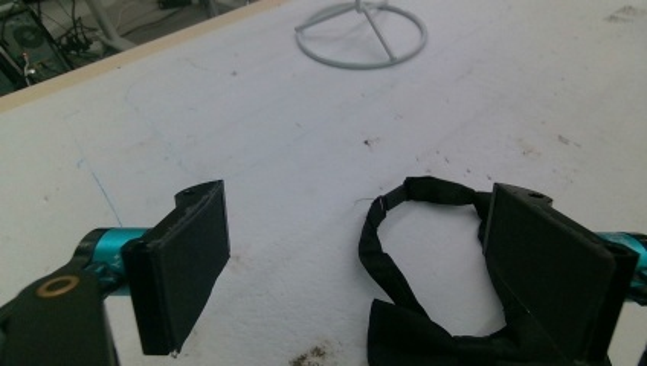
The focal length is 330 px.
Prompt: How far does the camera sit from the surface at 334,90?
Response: 0.294 m

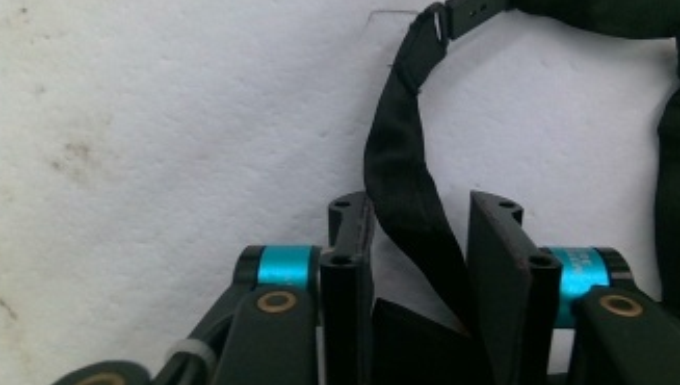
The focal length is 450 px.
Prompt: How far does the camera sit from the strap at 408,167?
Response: 0.092 m

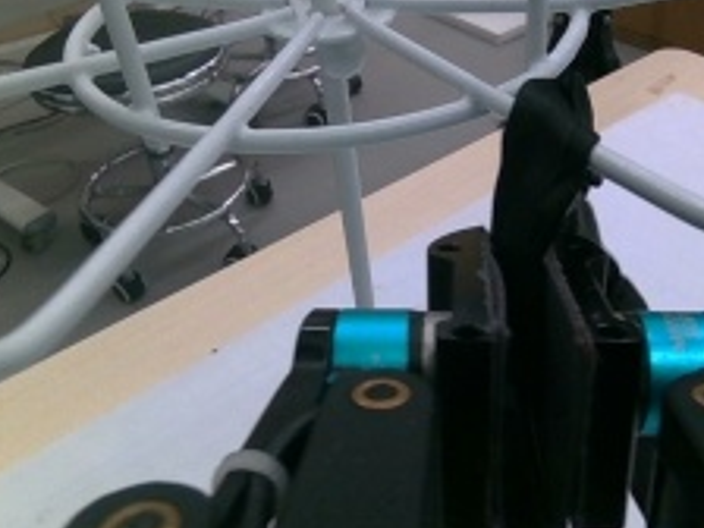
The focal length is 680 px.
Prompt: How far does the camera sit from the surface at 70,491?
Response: 0.295 m

